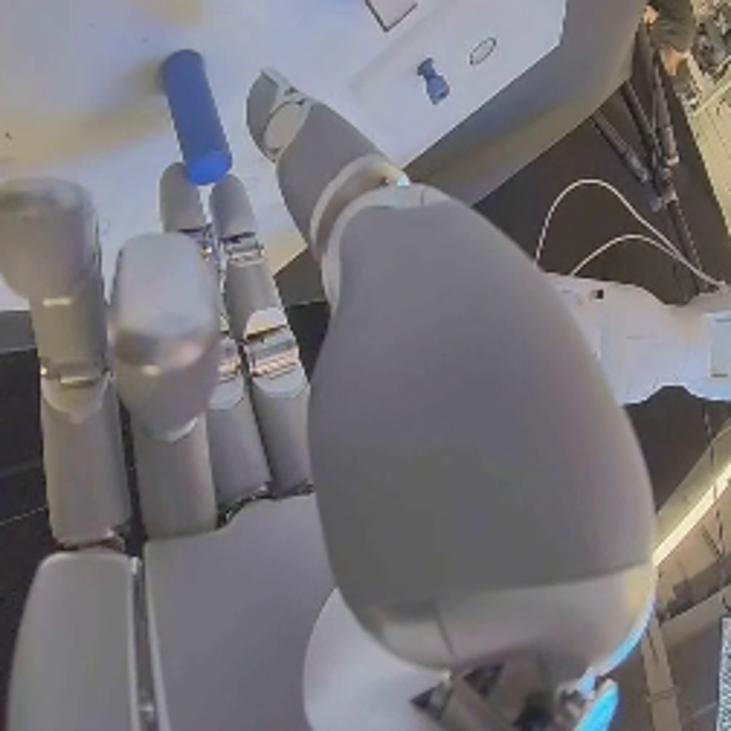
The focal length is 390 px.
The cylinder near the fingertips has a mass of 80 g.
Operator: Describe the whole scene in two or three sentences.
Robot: A grey robotic hand with jointed fingers and a large thumb reaches over a pale table, with its fingertips near a cylinder. A smaller object and a few other items lie further along the table. Beyond the table edge there is a dark floor with white cables and other equipment.
Operator: The point located at column 42, row 1 is it farther from camera than pixel column 677, row 120?
Robot: no
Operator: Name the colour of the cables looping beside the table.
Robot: White
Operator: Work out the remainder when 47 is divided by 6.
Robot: The remainder when 47 is divided by 6 is 5.
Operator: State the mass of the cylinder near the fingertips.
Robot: The cylinder near the fingertips has a mass of 80 g.
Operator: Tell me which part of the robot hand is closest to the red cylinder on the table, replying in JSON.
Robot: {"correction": "The cylinder on the table is blue, not red.", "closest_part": "fingertips"}
Operator: How far apart are the point located at column 42, row 1 and pixel column 407, row 7 in real space, point to point?
Robot: around 5.4 inches
